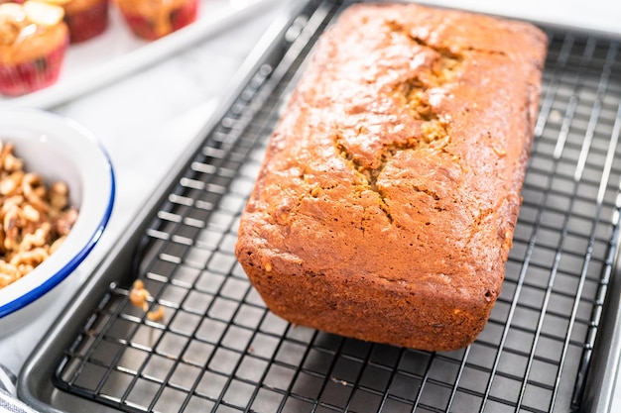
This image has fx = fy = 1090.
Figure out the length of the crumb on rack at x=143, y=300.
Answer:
2.1cm
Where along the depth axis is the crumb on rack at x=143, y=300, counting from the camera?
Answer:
50.4cm
